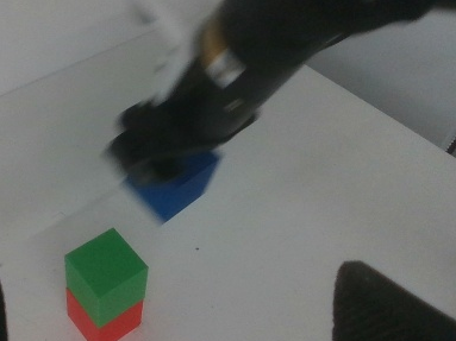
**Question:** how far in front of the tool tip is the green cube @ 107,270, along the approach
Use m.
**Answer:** 0.273 m

